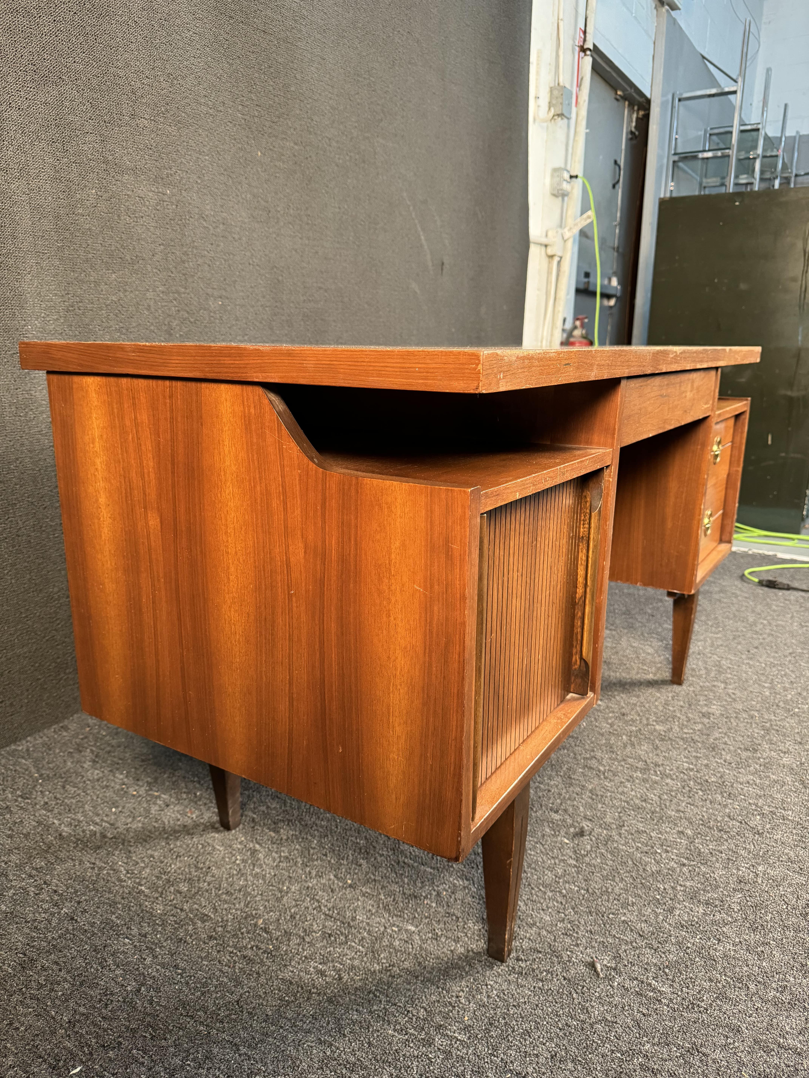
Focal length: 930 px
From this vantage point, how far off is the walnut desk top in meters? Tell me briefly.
The walnut desk top lies at roughly 1.36 metres from the camera.

